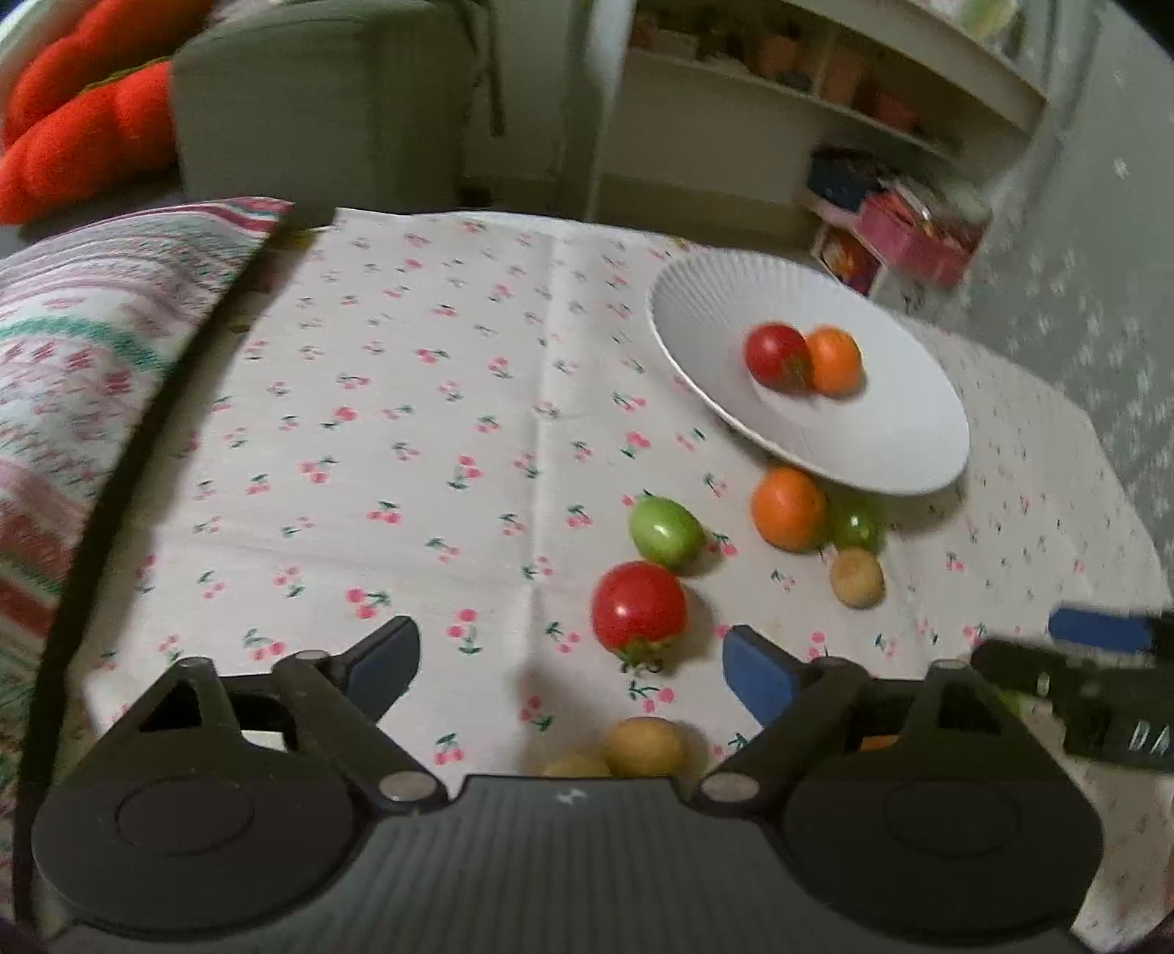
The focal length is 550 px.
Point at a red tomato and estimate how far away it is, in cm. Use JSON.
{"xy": [637, 601], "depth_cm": 18.8}
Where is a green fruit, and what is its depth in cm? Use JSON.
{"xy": [666, 534], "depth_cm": 21.8}
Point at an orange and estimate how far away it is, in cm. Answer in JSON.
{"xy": [789, 508], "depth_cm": 22.8}
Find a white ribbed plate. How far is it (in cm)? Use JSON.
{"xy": [902, 435], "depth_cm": 27.7}
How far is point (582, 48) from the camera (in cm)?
77.4
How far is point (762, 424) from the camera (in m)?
0.275
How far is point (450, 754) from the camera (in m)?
0.173
